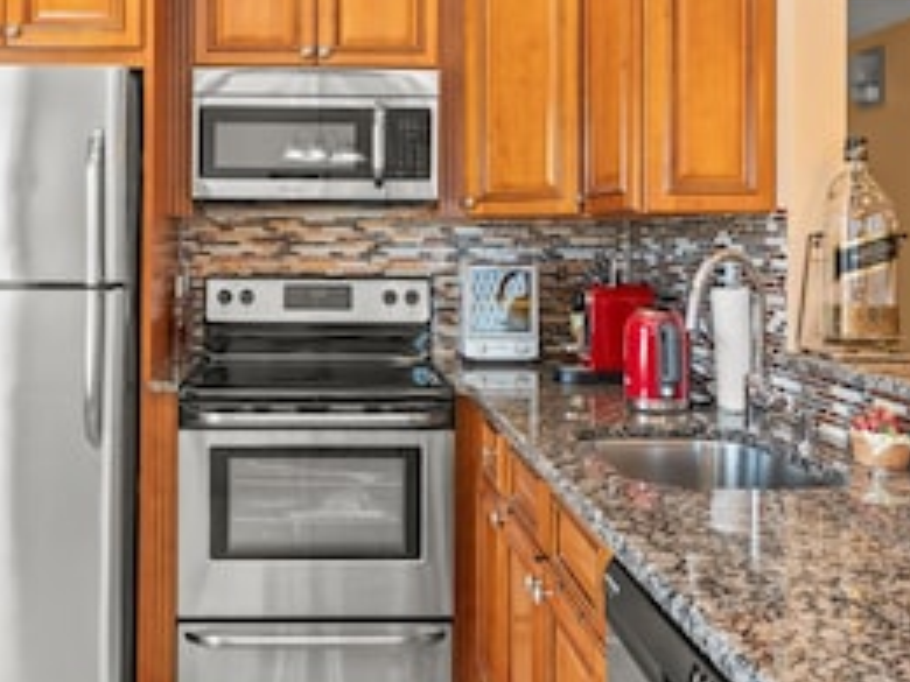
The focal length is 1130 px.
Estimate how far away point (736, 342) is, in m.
2.596
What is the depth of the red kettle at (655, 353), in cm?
267.4
